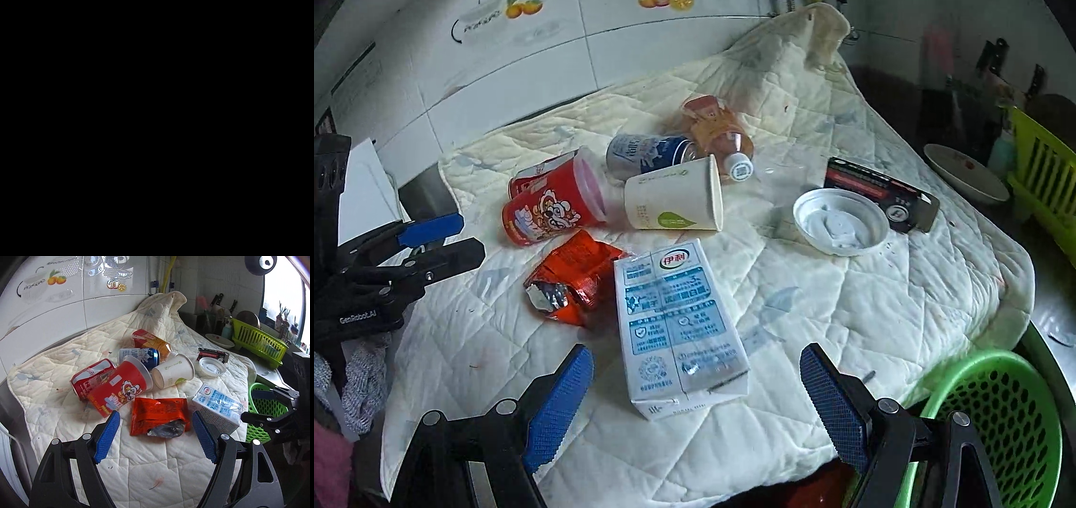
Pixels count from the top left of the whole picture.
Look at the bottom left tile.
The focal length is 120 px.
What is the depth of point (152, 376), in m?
0.322
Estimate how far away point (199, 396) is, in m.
0.217
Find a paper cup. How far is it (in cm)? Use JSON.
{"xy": [172, 373], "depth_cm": 26.0}
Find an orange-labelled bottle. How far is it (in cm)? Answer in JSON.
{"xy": [152, 340], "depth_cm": 36.9}
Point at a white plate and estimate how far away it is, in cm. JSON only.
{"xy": [219, 340], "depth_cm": 63.1}
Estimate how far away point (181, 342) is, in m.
0.521
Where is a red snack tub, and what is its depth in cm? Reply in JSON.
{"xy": [119, 387], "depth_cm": 20.1}
